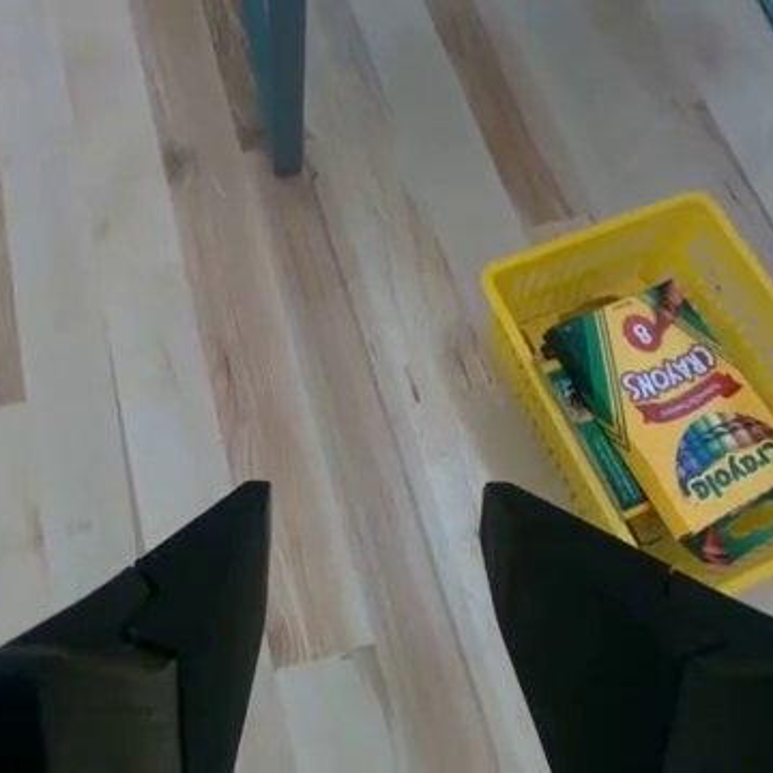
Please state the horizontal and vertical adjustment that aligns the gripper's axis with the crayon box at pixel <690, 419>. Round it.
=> 14 cm right / 6 cm down.
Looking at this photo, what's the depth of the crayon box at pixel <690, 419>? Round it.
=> Around 28 cm.
